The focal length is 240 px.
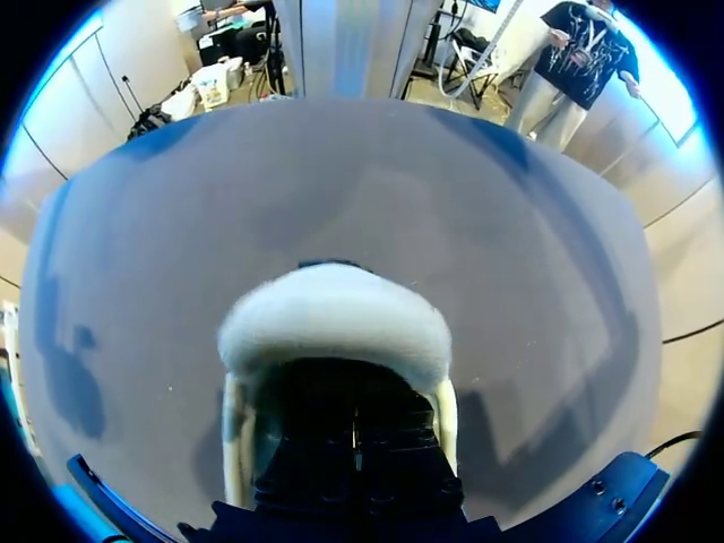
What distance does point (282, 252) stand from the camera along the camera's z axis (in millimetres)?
161

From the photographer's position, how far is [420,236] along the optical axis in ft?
0.572

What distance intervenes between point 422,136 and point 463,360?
0.213 meters

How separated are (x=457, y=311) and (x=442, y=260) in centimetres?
3.9

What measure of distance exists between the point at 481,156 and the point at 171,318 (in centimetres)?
32.8

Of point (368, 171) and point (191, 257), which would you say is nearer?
point (191, 257)

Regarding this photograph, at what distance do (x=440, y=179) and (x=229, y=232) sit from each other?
184 millimetres

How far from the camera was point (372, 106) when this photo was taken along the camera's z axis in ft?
0.720

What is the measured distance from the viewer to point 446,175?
0.196 meters

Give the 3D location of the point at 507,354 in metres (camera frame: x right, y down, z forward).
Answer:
(0.114, 0.060, 0.153)

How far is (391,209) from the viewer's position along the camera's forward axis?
17.9 cm

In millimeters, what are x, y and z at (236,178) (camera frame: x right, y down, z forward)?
(-108, -86, 177)

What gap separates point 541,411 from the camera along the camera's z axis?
140mm

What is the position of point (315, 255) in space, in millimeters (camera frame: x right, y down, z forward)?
(-31, -15, 162)

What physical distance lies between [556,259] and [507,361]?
126 millimetres

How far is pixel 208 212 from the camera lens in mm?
165

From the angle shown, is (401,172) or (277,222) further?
(401,172)

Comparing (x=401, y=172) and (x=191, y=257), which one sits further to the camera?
(x=401, y=172)

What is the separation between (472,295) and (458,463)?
130 millimetres

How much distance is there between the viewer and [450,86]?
1.520 metres

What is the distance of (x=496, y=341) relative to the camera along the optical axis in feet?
0.511
